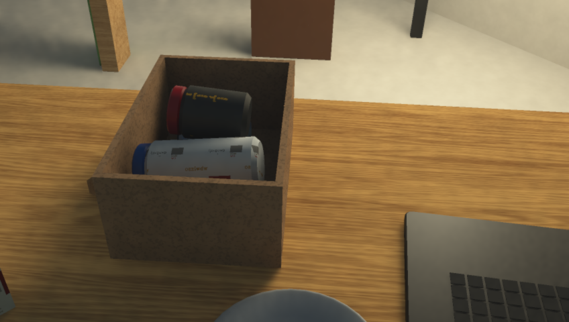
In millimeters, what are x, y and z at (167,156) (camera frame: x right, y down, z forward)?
(-135, -5, 641)

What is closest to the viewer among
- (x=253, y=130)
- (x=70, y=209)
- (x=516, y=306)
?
(x=516, y=306)

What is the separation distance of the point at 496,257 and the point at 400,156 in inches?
9.09

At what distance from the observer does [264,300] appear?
0.58m

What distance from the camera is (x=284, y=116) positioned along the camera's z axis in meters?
0.69

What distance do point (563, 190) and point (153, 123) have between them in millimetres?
577

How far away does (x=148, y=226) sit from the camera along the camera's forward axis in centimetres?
61.8

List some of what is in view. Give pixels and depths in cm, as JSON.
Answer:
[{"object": "jar", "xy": [208, 113], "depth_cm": 66.3}]

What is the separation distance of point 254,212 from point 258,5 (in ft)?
7.50

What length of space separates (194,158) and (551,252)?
17.01 inches

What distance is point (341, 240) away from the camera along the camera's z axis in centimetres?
68.3

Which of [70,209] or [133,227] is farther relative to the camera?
[70,209]

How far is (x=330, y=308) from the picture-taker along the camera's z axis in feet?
1.89

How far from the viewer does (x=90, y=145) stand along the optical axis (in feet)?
2.76

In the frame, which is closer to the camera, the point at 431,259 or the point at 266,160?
the point at 431,259

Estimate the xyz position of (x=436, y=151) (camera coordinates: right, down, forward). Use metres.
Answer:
(0.230, -0.015, 0.845)

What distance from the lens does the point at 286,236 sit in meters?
0.69

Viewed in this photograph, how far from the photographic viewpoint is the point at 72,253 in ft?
2.15
